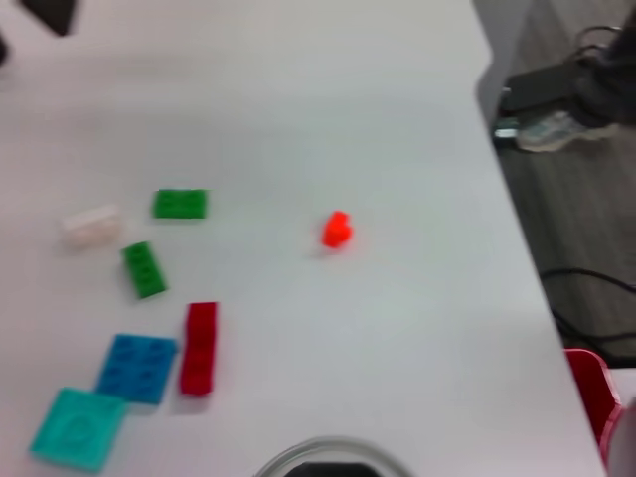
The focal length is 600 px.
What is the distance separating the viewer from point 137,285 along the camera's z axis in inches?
13.13

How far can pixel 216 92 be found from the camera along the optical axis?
45.7 centimetres

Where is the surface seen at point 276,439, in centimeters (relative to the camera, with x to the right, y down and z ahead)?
(-1.6, 9.2, 28.5)

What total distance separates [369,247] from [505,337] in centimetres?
9.1

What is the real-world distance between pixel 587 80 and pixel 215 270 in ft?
4.160

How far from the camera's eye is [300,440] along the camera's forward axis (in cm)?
28.4

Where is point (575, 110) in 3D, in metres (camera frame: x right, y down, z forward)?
(0.604, -0.303, 1.398)

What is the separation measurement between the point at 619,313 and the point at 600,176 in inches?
15.61

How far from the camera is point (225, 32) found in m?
0.510

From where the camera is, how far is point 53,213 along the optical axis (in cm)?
37.6

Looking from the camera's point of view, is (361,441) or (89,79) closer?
(361,441)

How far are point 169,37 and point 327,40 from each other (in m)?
0.131

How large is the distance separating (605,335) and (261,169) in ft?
3.289

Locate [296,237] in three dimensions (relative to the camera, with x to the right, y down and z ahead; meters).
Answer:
(-0.009, -0.004, 0.364)

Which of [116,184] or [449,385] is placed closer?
[449,385]

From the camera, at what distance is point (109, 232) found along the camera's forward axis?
0.365 metres

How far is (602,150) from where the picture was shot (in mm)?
1512

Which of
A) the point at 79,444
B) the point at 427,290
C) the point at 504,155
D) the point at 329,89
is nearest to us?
the point at 79,444

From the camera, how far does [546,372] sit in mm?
308

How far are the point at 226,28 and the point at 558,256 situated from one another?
1.012m

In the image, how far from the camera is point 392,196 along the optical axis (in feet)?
1.267

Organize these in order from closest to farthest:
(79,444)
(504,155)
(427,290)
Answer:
(79,444) < (427,290) < (504,155)

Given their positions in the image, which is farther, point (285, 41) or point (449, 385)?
point (285, 41)
